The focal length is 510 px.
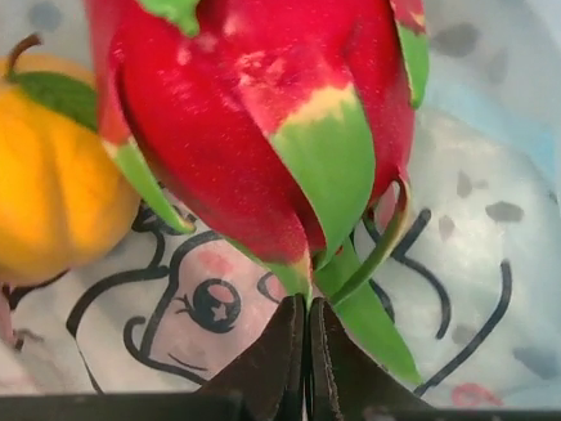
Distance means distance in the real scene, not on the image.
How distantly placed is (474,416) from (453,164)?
173mm

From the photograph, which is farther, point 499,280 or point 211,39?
point 499,280

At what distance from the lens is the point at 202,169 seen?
12.4cm

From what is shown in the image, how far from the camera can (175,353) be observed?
22.2cm

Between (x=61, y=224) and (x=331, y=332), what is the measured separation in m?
0.103

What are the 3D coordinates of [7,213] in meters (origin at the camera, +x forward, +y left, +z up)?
(0.158, 0.082, -0.001)

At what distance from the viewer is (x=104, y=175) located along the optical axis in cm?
16.7

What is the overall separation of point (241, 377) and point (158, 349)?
0.150 m

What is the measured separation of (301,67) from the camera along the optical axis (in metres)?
0.113

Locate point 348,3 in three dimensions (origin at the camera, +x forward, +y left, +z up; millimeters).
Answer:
(117, -15, 47)

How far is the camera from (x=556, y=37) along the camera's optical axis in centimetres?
18.2

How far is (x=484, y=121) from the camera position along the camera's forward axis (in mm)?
190

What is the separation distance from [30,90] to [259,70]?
0.083 meters

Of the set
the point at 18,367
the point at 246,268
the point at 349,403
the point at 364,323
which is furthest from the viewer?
the point at 246,268

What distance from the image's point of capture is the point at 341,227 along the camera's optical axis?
12.6 cm

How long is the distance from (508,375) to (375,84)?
13.9cm

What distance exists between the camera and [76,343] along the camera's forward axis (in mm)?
233

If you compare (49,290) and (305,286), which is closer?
(305,286)

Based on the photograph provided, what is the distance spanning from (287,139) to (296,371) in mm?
51

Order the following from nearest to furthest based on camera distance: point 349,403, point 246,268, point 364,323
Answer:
point 349,403
point 364,323
point 246,268

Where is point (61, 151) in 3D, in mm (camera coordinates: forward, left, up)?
(159, 66, 18)

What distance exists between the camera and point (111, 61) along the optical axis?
0.119 m
